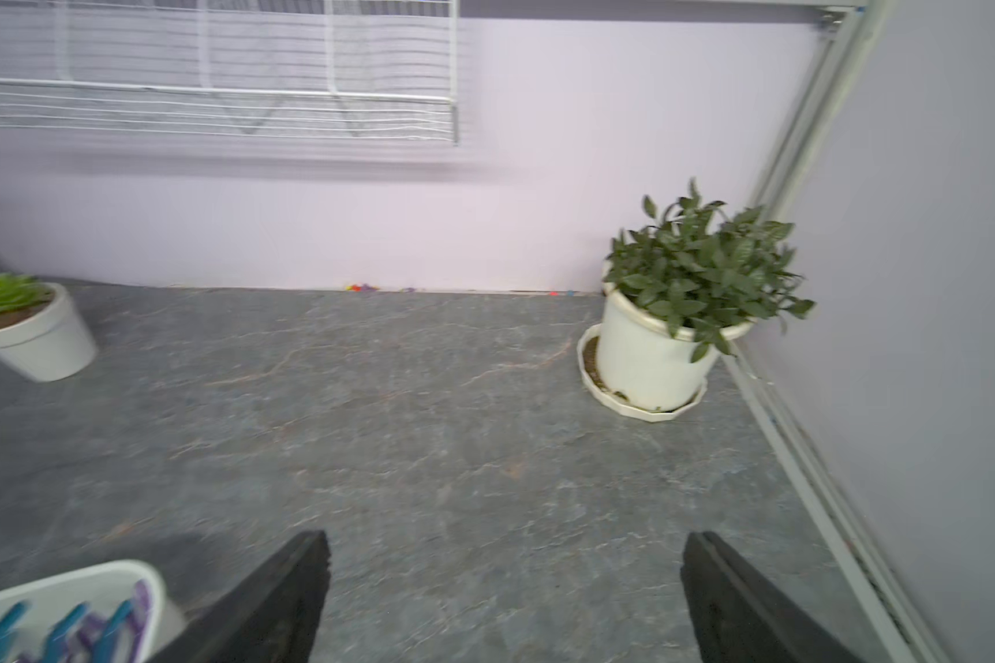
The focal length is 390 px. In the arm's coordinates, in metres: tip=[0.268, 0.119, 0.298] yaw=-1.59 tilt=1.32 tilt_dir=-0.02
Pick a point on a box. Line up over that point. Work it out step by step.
Box: at (64, 585)
Where the gripper would land: below the picture
Gap right in the picture: about -0.326 m
Gap up in the picture: about 0.065 m
Picture right, in the arm's axes = (cos(yaw), sin(yaw)) = (cos(-1.59), sin(-1.59)) = (-0.019, -1.000)
Picture up, in the arm's axes = (-sin(yaw), cos(yaw)) = (1.000, -0.019)
Move = gap right * picture right + gap up * picture up = -0.326 * (-0.019, -1.000) + 0.065 * (1.000, -0.019) = (0.071, 0.325) m
Target = tip + move = (0.268, 0.119) + (0.071, 0.325) = (0.339, 0.444) m
Distance to move = sqrt(0.071^2 + 0.325^2) = 0.333 m
Lined up already (within 0.02 m)? 0.333 >= 0.02, so no
